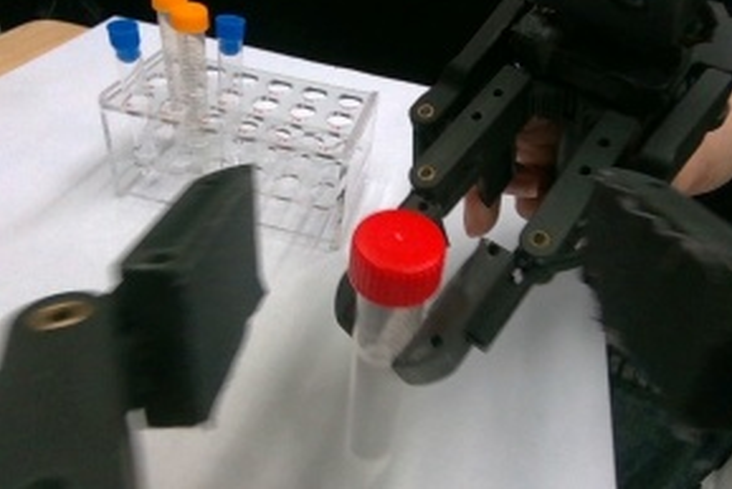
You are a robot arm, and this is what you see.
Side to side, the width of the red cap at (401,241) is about 2.0cm.
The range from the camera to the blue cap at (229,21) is 32.1cm.
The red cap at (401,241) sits 12.2cm from the camera.
